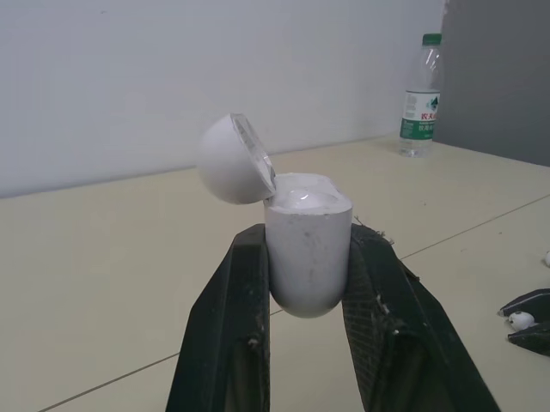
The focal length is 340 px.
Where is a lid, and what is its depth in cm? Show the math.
Location: (234, 165)
Endpoints: (213, 124), (252, 203)
Size in the image = sqrt((252 - 213)^2 + (203 - 124)^2) = 88 px
Actual size: about 2.0 cm
Distance = focal length * actual size / size in the image = 340 * 2.0 / 88 = 7.7 cm
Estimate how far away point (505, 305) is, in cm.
27.7
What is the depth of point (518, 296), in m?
0.296
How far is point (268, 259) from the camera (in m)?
0.081
